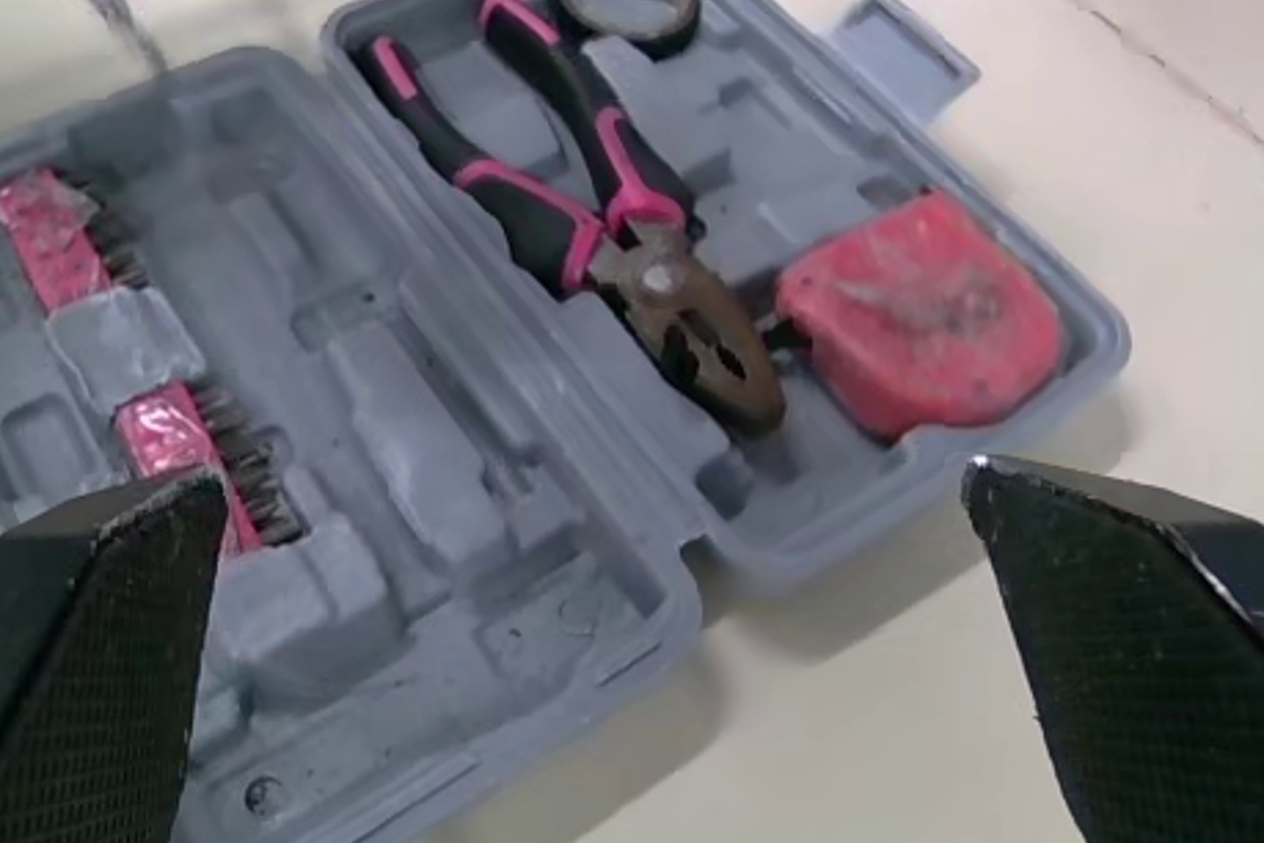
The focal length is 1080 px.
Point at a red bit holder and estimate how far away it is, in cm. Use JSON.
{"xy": [929, 326], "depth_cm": 24.7}
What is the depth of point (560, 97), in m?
0.295
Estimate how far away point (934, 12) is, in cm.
33.6
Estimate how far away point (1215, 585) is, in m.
0.067
